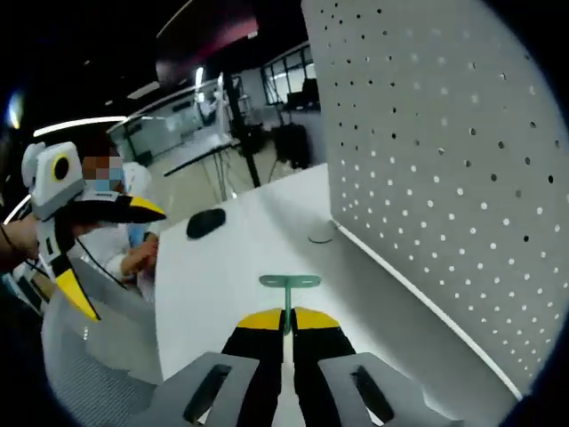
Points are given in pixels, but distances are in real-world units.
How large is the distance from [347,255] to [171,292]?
0.302 m

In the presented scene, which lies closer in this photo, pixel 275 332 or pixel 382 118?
pixel 275 332

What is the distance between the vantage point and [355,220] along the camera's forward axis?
0.878ft

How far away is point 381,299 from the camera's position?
20.5 cm

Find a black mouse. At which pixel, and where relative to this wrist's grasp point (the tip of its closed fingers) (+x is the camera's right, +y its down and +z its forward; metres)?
(206,222), offset (-0.183, -0.050, 0.245)

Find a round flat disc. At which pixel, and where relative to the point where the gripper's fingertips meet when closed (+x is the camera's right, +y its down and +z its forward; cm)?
[321,237], offset (4.4, -2.7, 18.5)

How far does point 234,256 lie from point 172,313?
14.9 centimetres

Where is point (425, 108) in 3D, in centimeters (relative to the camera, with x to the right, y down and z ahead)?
(11.0, -9.0, 10.1)

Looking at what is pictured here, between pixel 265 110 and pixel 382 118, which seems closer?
pixel 382 118

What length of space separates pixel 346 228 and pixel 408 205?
14.1 centimetres

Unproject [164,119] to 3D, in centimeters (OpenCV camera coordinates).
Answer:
(-347.0, -283.8, 390.6)

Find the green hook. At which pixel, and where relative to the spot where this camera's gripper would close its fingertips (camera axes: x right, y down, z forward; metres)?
(287, 285), offset (-0.012, -0.008, 0.004)

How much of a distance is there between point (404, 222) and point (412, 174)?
0.058 metres

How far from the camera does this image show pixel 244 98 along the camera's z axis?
149.35 inches

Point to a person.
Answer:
(124, 240)

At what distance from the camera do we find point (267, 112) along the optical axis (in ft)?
14.956

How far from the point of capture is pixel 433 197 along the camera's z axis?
5.28 inches

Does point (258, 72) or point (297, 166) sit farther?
point (258, 72)

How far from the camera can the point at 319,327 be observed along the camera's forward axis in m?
0.081

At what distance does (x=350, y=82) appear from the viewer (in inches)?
6.02

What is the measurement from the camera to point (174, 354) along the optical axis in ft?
0.575
